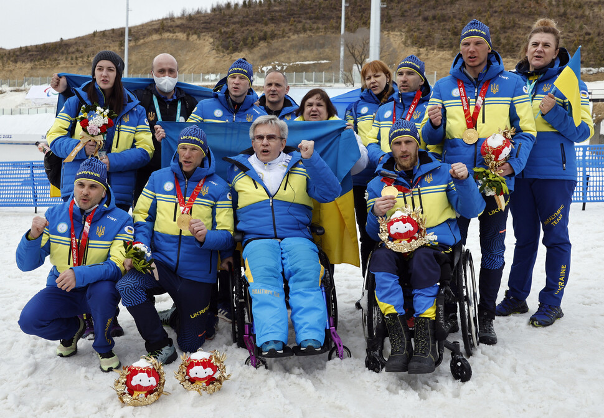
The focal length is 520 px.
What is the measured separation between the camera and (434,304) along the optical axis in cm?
327

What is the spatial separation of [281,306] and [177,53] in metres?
63.2

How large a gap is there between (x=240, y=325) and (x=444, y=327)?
1370 millimetres

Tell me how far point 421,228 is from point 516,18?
58560 mm

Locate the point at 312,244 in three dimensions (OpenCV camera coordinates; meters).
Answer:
(0.08, 0.25, 3.76)

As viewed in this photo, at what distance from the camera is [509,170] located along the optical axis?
3.68 meters

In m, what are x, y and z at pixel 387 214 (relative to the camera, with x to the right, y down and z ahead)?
(0.59, 0.04, 3.61)

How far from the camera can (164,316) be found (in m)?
4.39

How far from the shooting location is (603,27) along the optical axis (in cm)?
5050

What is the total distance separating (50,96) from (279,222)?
34.0 meters

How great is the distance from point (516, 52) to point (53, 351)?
51.8 meters

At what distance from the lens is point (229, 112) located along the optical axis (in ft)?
15.0

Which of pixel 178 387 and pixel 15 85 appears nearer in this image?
pixel 178 387

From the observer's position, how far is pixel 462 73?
384 centimetres

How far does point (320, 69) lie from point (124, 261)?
50434 mm

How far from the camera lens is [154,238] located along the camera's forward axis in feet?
12.5

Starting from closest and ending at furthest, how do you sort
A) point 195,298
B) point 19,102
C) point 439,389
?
point 439,389 < point 195,298 < point 19,102

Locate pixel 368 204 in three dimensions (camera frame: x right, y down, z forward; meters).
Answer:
(0.47, -0.03, 3.71)

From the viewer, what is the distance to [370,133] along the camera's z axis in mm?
4340

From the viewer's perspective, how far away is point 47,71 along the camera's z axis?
62.6 m

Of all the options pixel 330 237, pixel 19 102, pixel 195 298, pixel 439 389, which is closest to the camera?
pixel 439 389

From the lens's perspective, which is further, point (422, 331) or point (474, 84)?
point (474, 84)

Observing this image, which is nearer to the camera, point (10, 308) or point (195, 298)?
point (195, 298)
